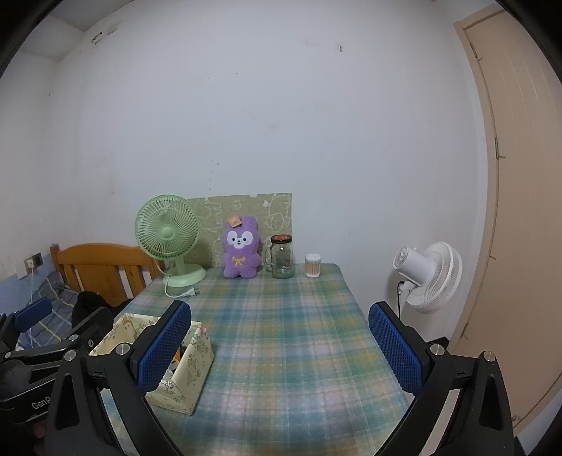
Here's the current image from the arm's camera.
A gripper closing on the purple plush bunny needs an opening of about 12.0 centimeters.
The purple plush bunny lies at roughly 74.0 centimeters from the camera.
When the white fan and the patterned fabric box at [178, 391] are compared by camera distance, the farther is the white fan.
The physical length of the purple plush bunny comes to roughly 18.3 centimeters.
